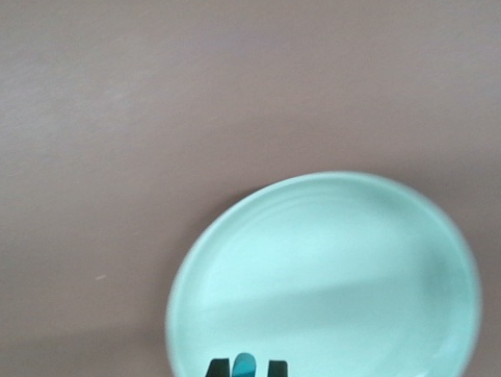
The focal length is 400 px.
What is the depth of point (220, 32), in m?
0.234
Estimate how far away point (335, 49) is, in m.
0.242
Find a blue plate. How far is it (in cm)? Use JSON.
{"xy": [335, 273], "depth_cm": 26.9}
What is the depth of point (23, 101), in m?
0.231
